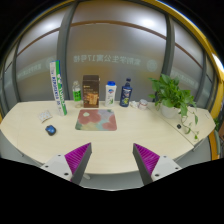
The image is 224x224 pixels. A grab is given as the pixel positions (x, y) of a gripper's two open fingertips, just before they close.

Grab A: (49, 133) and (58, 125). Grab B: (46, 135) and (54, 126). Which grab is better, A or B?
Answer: B

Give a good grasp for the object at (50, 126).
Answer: [[46, 133], [56, 128]]

